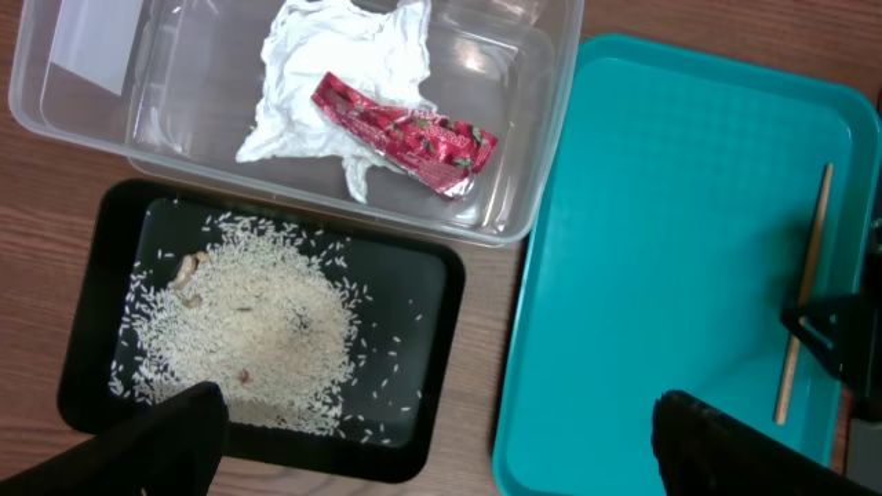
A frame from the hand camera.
1. Do you need to move left to be aligned with the black tray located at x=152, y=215?
yes
2. how far do the fingers have to go forward to get to the black tray
(in mm) Reply in plain English.
To be level with the black tray, the gripper must still advance 260 mm.
3. If the end effector travels 140 mm straight along where it's pointed, does it stop short of the red wrapper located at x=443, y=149?
yes
4. For this frame, decide whether the end effector is aligned with the red wrapper to within 20 mm.
yes
